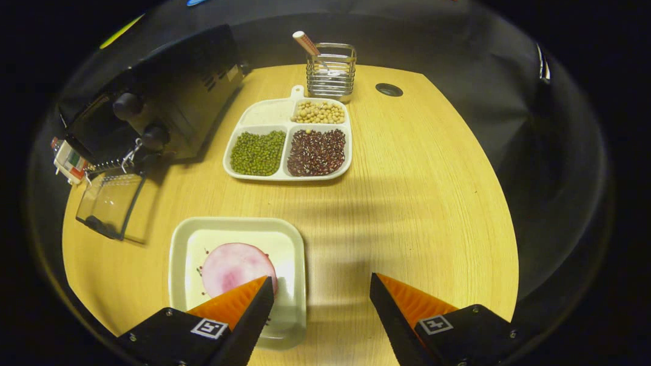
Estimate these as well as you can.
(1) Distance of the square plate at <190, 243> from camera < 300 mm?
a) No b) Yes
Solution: b
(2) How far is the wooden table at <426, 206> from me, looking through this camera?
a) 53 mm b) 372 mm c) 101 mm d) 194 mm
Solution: d
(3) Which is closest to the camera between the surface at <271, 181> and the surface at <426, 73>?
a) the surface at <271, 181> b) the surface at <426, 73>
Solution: a
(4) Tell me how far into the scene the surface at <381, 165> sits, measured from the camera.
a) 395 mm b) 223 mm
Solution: b
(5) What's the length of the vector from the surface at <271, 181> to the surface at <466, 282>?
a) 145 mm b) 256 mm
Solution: b
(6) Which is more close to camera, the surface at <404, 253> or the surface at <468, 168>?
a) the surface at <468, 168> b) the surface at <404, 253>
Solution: b
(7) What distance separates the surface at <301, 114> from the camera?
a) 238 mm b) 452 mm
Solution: a
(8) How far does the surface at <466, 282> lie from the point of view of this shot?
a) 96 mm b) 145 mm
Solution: b
